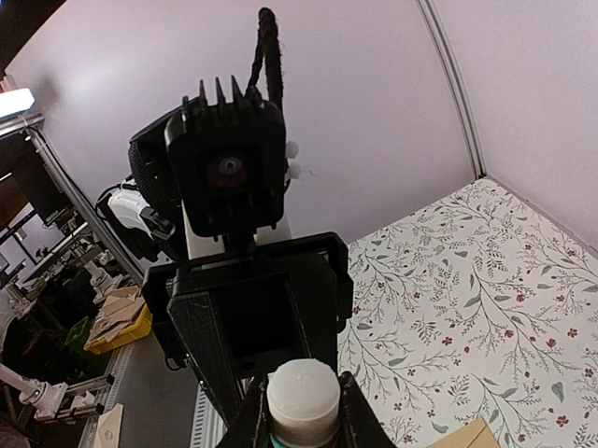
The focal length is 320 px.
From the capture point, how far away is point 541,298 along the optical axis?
421mm

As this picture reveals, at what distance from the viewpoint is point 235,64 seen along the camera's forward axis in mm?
647

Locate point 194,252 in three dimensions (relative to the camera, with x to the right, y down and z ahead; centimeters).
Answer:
(-5.0, 1.5, 14.6)

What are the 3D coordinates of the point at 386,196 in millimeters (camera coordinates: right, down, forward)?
(232, -69, 835)

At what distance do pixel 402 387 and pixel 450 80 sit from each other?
70.5 cm

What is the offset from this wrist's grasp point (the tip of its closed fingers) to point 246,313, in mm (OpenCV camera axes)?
(-25, -12, 43)

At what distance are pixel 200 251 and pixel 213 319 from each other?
42mm

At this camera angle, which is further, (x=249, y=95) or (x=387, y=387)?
(x=387, y=387)

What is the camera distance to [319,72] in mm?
673

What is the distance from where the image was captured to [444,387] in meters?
0.40

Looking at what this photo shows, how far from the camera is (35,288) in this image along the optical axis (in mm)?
2709

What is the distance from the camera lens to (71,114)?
2.102 ft

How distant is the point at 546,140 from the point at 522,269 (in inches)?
9.96

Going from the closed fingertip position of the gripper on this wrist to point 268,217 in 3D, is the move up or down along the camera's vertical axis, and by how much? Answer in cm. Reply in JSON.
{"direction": "up", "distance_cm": 5.4}

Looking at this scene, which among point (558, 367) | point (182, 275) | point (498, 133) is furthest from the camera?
point (498, 133)

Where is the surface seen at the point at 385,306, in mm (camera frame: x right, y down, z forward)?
(168, 166, 598)

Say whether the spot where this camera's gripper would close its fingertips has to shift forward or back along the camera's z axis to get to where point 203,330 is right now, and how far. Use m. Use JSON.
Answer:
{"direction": "forward", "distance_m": 0.017}

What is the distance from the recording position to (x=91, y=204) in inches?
29.91

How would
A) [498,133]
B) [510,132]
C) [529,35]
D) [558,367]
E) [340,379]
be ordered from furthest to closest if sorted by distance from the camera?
[498,133], [510,132], [529,35], [558,367], [340,379]

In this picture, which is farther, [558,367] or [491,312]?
[491,312]

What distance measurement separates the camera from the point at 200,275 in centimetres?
13.5

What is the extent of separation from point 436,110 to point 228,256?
2.519 feet

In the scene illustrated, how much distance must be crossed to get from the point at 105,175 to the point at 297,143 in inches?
20.17

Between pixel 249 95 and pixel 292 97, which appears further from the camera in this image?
pixel 292 97

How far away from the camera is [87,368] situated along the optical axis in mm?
2438

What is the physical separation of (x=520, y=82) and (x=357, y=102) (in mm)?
378

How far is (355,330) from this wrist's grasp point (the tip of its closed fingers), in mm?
526
